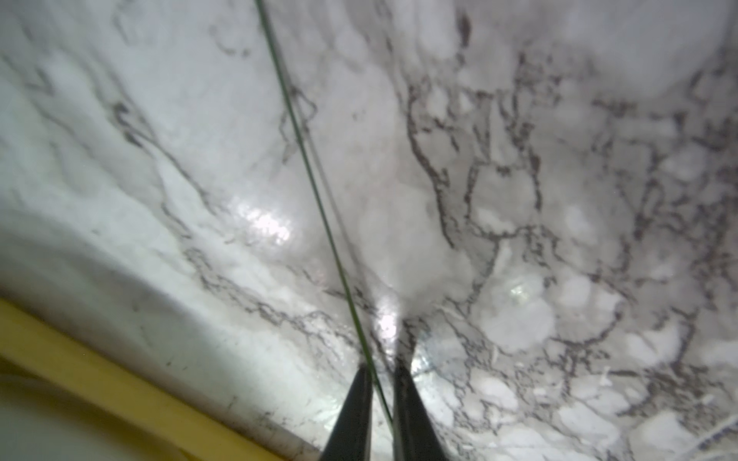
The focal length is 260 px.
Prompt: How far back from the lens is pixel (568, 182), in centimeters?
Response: Around 6.2 centimeters.

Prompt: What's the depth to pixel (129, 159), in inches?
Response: It's about 2.6 inches away.

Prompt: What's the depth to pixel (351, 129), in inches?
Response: 2.3 inches from the camera.

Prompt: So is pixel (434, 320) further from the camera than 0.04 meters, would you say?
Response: Yep

